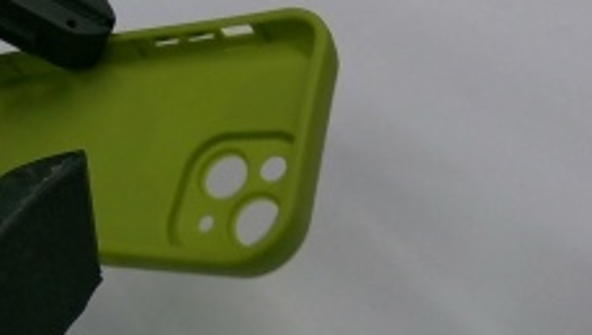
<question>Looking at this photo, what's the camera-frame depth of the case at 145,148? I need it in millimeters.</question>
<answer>164mm</answer>
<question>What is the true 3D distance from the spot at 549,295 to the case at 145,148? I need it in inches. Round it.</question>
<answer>7in</answer>
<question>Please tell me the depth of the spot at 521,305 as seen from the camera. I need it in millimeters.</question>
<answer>240mm</answer>
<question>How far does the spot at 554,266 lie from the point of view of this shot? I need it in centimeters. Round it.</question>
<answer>25cm</answer>
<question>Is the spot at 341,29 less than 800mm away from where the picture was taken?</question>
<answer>Yes</answer>
